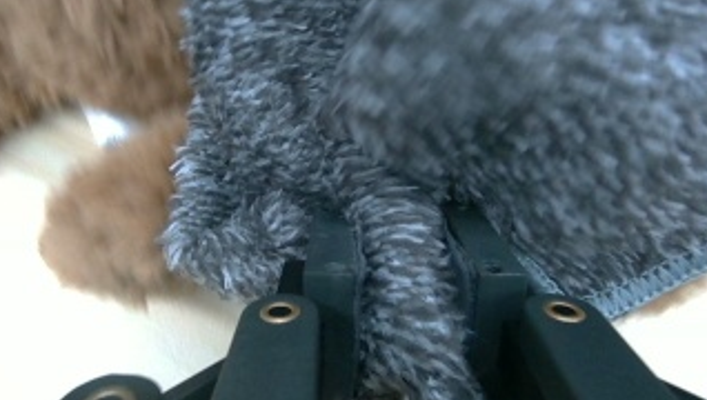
> Determine whether the point at (38, 361) or the point at (508, 305) is closer to the camera. Tell me briefly.
The point at (508, 305) is closest.
> Say how far the point at (485, 396) is from the point at (470, 210). Tell me briefly.
About 3.4 cm.
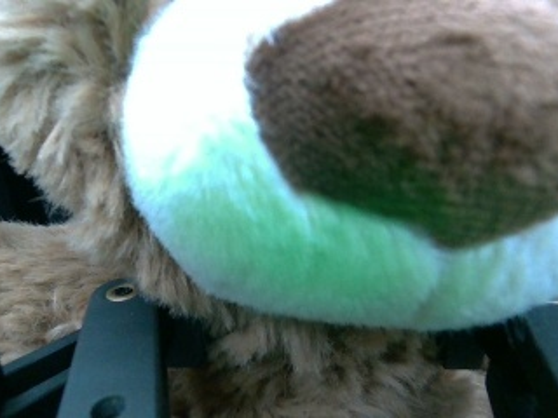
> Determine whether the point at (182, 328) or the point at (128, 399) is closer to the camera. Tell me briefly.
The point at (128, 399) is closest.
> Say how far the point at (182, 328) is from the point at (128, 350). Tell me briefly.
About 1.3 cm.
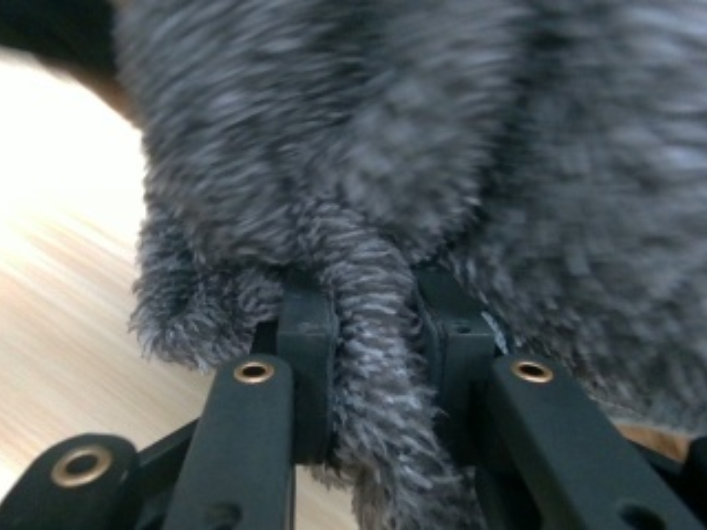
> Determine whether the point at (188, 416) or the point at (454, 85) is closer to the camera. Tell me briefly.
The point at (454, 85) is closest.
> Say how far the point at (454, 85) is from the point at (188, 416). Tell me briefly.
About 15.0 cm.
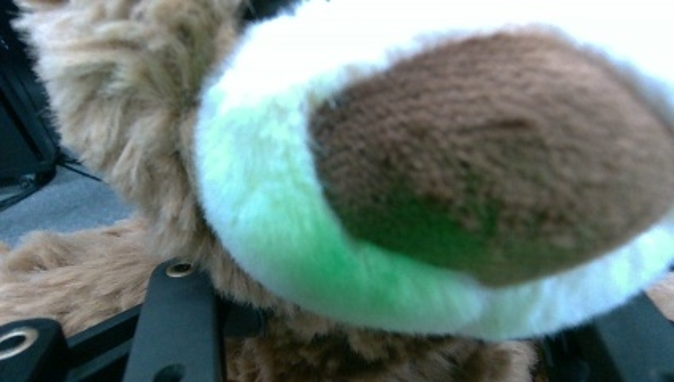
> Determine whether the point at (61, 158) or the point at (2, 231) is closer to the camera. Tell me briefly.
The point at (2, 231) is closest.
> Say how far the point at (61, 158) is from the point at (97, 196). Tell me briefly.
About 30.0 cm.
